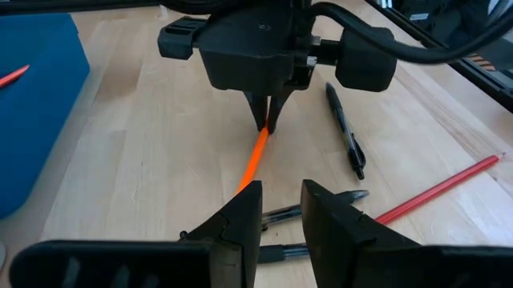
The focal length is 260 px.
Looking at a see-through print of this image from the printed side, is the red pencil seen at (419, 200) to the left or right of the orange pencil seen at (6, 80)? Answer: right
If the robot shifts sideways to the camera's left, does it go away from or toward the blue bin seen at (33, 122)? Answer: toward
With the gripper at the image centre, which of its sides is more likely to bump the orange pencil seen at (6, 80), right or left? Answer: left
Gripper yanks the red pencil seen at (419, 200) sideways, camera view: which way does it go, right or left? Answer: left
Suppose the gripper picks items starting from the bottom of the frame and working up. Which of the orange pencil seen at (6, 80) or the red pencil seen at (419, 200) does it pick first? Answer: the red pencil
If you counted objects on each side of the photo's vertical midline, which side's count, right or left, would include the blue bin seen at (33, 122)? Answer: left
